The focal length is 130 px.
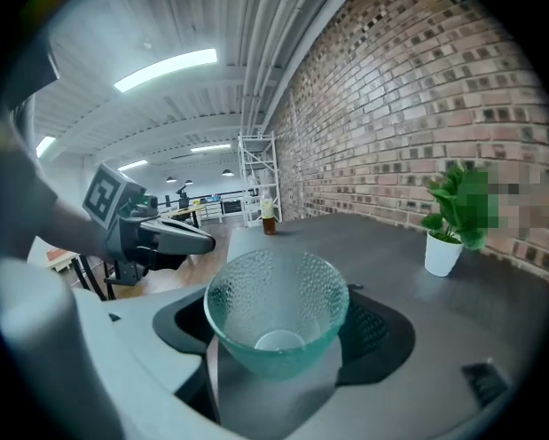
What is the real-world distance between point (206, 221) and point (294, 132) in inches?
177.23

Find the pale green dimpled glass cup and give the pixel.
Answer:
(277, 306)

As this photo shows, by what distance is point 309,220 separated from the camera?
830 millimetres

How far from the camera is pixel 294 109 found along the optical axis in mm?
1327

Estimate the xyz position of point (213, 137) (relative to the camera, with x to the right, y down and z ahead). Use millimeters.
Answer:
(-2021, -2690, 3777)

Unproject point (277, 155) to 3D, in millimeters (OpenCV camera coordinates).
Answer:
(45, -1147, 2247)

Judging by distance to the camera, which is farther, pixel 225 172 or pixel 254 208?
pixel 225 172

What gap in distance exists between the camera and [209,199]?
3.949 meters

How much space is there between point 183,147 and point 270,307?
219.74 inches

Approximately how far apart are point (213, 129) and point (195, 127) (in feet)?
1.488

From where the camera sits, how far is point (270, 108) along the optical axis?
6.834ft

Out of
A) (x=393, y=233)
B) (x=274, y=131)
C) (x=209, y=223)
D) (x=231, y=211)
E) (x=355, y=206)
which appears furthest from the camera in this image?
(x=231, y=211)

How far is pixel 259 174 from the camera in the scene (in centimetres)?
321.7

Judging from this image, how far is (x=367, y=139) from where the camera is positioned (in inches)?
23.77

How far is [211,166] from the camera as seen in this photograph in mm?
4578

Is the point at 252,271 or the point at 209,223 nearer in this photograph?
the point at 252,271

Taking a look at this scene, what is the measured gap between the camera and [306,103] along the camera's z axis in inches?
41.74

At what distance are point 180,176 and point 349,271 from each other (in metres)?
5.856
